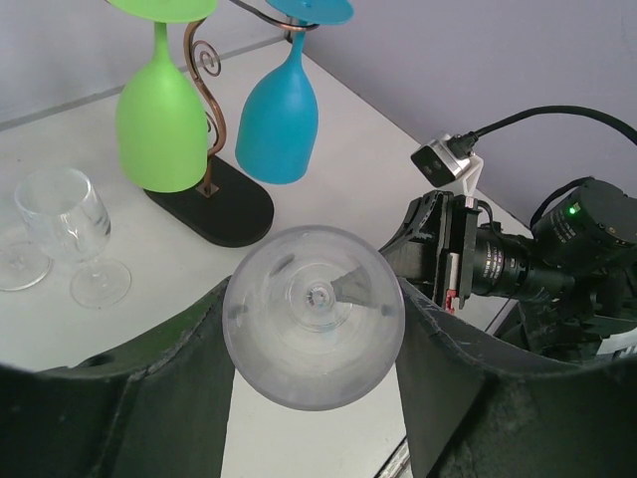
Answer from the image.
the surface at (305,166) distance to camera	16 inches
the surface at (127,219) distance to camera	21 inches
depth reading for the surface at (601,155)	24 inches
